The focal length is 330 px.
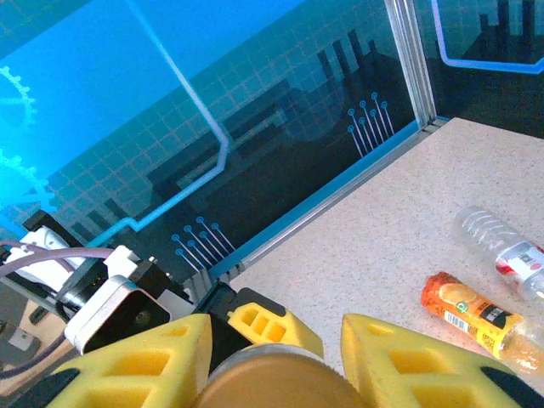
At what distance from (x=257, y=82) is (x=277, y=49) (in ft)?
0.262

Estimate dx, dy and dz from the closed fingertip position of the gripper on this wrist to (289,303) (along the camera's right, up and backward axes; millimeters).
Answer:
(31, -159, -576)

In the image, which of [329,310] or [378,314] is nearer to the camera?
[378,314]

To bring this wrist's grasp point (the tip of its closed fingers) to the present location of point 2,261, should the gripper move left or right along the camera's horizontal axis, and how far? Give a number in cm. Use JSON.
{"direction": "left", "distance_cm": 31.7}

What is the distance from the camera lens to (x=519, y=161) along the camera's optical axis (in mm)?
650

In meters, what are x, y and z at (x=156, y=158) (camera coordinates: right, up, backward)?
(-0.251, 0.106, -0.716)

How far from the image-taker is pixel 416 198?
27.90 inches

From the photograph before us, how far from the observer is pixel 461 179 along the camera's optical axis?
686 millimetres

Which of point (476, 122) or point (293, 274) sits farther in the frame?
point (476, 122)

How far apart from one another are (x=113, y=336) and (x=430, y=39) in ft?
2.832

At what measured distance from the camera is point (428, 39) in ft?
2.501

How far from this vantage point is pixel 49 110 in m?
0.605

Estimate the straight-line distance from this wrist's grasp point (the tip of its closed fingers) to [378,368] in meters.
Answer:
0.036

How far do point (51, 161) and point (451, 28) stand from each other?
0.859 m

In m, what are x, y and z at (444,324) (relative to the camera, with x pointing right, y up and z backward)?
(0.261, -0.178, -0.502)

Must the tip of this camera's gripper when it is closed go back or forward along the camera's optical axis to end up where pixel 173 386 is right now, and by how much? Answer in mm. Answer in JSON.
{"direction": "back", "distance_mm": 36}

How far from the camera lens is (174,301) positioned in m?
0.217

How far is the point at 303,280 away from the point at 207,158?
0.343 meters

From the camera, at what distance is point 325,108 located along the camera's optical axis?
0.810m

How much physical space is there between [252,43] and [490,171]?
551 millimetres

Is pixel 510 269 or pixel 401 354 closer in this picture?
pixel 401 354

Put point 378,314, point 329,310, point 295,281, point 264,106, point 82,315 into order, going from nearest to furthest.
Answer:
point 82,315, point 378,314, point 329,310, point 295,281, point 264,106

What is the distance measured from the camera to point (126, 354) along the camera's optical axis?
0.226 ft

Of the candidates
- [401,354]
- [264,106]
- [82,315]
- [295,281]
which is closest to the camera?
[401,354]

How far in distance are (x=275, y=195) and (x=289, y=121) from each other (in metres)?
0.191

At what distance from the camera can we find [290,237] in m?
0.814

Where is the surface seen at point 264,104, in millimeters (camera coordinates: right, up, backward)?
(-19, 234, -752)
